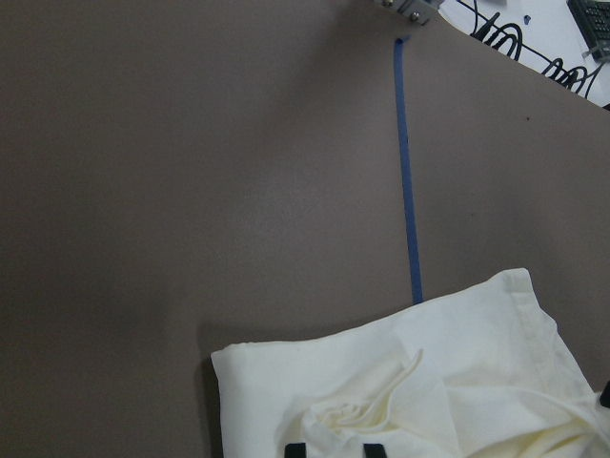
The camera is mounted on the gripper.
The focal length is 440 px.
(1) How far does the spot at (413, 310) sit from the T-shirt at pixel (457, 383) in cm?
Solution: About 6.0 cm.
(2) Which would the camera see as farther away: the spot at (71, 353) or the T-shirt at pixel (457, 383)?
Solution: Looks like the T-shirt at pixel (457, 383).
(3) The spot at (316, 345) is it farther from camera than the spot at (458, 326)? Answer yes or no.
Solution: No
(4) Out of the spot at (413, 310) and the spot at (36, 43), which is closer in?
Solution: It's the spot at (36, 43).
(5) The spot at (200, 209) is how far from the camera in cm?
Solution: 26.6 cm from the camera.
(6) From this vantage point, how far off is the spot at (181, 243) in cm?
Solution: The depth is 25.3 cm.
